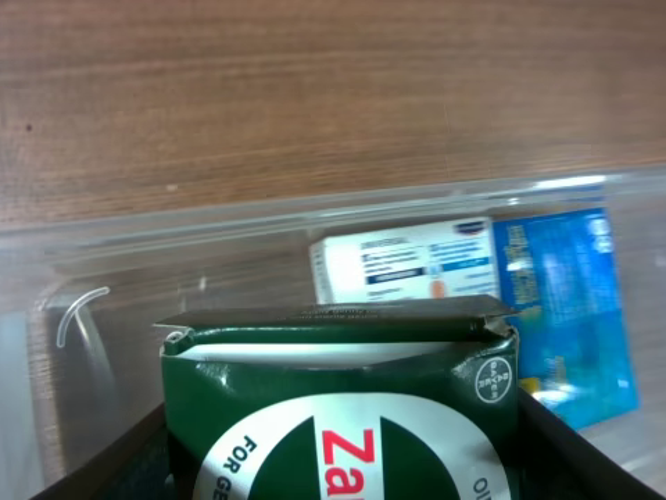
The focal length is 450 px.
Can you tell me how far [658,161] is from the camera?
0.954 feet

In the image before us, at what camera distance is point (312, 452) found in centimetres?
7.1

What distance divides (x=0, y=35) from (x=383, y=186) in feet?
0.611

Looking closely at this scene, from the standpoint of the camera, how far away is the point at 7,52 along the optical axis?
203 mm

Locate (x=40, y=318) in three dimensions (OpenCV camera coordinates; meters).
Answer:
(-0.125, 0.030, 0.199)

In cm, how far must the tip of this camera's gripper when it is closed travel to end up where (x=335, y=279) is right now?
9.5

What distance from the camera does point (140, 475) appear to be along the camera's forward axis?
0.220ft

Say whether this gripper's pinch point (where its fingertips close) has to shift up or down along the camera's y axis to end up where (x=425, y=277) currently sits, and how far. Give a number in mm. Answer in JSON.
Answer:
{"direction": "up", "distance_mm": 22}

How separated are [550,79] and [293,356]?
0.275 metres

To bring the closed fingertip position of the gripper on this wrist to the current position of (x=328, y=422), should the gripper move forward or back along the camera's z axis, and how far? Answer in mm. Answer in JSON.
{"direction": "back", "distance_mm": 24}

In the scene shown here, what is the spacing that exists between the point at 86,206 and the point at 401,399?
18.7 cm

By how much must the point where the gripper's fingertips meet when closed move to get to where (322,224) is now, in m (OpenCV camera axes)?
(-0.009, -0.047, 0.136)

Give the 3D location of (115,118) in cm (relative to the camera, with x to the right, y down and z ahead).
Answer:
(-10.0, -6.0, 21.2)

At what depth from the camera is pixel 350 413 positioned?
0.231 ft

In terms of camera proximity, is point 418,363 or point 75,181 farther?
point 75,181

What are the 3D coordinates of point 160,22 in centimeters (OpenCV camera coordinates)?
(-8.3, -10.9, 22.0)

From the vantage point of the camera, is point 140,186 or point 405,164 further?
point 405,164

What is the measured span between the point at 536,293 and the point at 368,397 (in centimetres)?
17.1

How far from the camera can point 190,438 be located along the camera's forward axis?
7.4 centimetres

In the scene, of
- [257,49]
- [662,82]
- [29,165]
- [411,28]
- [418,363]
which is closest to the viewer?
[418,363]

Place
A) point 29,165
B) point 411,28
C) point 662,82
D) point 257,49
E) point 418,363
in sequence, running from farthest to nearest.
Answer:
point 662,82 → point 411,28 → point 257,49 → point 29,165 → point 418,363

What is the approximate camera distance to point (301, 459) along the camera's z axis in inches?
2.82

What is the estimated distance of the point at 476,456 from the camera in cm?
7.2

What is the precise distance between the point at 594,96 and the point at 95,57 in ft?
0.943

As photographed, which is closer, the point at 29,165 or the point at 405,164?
the point at 29,165

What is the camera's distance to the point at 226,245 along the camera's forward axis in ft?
0.719

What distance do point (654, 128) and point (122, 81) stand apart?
0.326 metres
